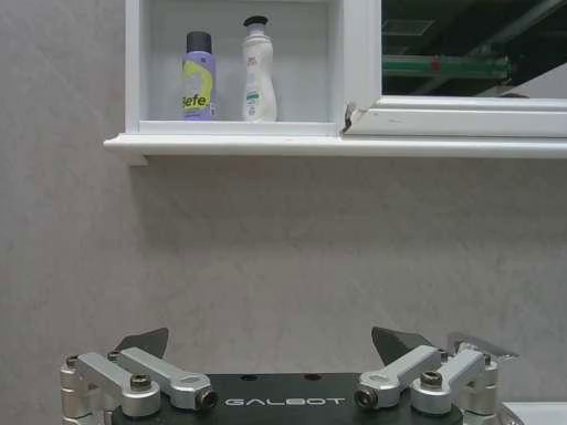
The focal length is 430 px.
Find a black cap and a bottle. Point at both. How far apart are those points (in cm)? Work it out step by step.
Black cap: pixel (198, 39), depth ≈ 55.7 cm
Bottle: pixel (260, 96), depth ≈ 57.2 cm
Offset across the image ≈ 10.7 cm
Depth offset = 57.2 − 55.7 = 1.5 cm
Total distance = √(offset across the image² + depth offset²) = √(10.7² + 1.5²) = 10.8 cm
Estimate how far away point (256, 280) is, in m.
0.654
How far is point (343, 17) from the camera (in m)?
0.553
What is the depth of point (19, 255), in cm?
64.2
